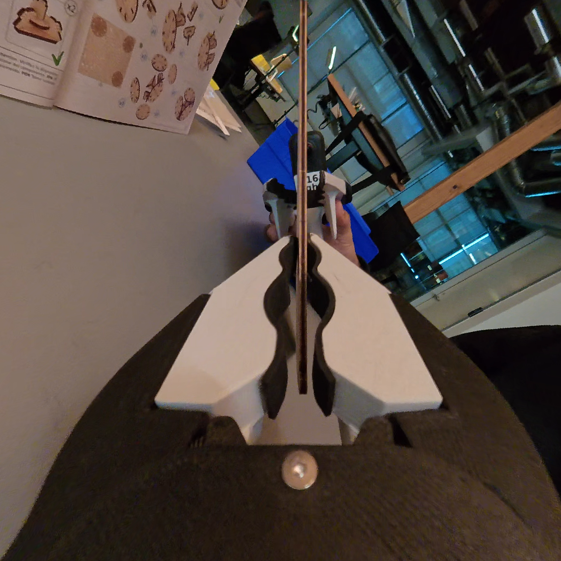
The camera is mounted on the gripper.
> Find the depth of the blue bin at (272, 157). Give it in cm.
Depth: 51.3 cm.
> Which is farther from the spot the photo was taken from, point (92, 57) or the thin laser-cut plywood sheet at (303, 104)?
Point (92, 57) is deeper.
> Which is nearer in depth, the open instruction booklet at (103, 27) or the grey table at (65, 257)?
The grey table is the nearer one.
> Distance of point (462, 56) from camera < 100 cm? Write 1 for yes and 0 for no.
0
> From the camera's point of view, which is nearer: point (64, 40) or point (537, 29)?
It's point (64, 40).
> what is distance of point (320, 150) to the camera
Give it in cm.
It's 36.5 cm away.
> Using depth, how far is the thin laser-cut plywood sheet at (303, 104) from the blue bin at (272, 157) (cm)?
Roughly 40.0 cm.
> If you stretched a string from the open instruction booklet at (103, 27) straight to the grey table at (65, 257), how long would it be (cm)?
Approximately 16.1 cm.
